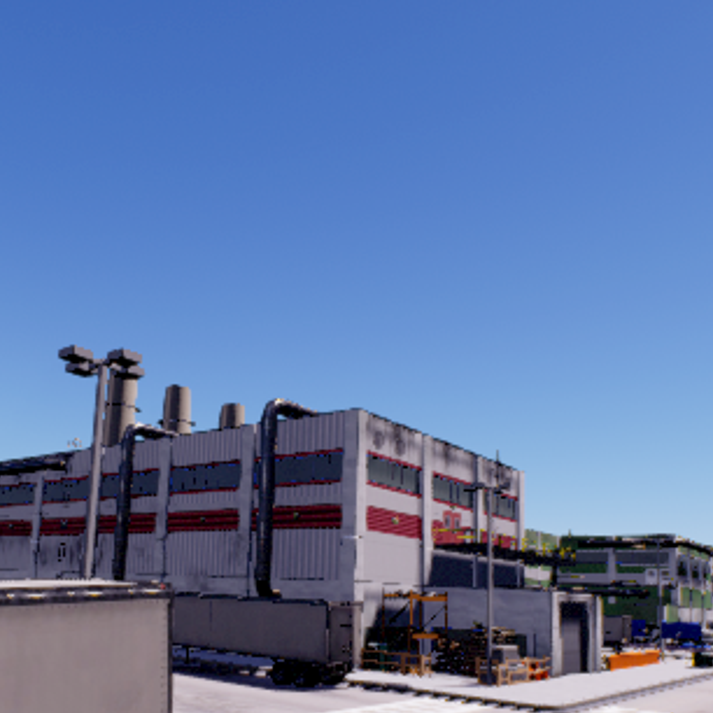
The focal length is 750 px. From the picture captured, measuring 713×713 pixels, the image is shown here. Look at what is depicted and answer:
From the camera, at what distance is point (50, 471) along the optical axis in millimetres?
60190

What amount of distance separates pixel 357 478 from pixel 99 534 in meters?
24.0

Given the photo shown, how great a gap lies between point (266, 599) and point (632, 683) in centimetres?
2181

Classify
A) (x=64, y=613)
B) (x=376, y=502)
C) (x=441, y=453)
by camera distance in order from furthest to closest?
(x=441, y=453) → (x=376, y=502) → (x=64, y=613)

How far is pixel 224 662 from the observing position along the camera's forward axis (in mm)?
38910

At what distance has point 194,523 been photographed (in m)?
49.3

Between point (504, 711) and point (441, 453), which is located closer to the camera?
point (504, 711)

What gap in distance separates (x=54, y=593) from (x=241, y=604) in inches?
1123

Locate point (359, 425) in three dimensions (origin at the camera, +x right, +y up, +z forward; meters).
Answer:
(0.01, -4.31, 44.22)

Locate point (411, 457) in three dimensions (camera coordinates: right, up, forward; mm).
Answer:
(3320, -6914, 49215)

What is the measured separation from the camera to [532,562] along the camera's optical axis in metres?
61.5

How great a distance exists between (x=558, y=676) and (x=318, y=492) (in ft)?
56.2

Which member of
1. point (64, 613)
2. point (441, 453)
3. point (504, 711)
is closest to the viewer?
point (64, 613)

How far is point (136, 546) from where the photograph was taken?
51.9 meters

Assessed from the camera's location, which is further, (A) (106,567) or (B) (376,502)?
(A) (106,567)

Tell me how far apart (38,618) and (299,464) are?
37746 mm

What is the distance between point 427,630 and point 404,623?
228 centimetres

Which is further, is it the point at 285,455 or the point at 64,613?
the point at 285,455

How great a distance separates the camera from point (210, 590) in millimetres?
46900

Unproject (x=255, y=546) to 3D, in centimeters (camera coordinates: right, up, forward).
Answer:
(-650, -1228, 4593)

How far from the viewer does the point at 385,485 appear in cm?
4602

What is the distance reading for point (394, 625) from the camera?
146 ft

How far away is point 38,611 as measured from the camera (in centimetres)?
844
